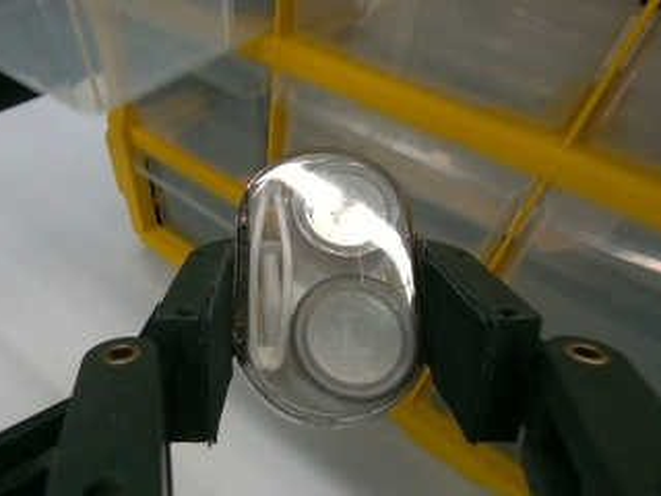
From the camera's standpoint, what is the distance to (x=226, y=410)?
0.950ft

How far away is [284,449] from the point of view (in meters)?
0.278

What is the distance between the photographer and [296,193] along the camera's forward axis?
9.2 cm

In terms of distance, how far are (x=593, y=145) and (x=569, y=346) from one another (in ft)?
0.381

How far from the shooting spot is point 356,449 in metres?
0.285

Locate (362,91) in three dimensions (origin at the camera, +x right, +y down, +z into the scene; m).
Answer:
(0.012, -0.062, 0.181)

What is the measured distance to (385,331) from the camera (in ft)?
0.278

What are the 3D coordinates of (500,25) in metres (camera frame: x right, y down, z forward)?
(0.054, -0.071, 0.149)

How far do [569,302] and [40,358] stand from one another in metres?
0.318

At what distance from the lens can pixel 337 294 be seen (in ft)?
0.277

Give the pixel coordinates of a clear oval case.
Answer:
[327, 284]

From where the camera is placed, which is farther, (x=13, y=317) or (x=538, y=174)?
(x=13, y=317)

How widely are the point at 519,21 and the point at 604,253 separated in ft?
0.278

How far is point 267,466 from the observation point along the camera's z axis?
27.0cm

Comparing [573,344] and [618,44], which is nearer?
[573,344]

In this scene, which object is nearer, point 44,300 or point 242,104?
point 242,104

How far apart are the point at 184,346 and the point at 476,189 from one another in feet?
0.473

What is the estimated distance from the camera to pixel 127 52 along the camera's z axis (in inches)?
6.20
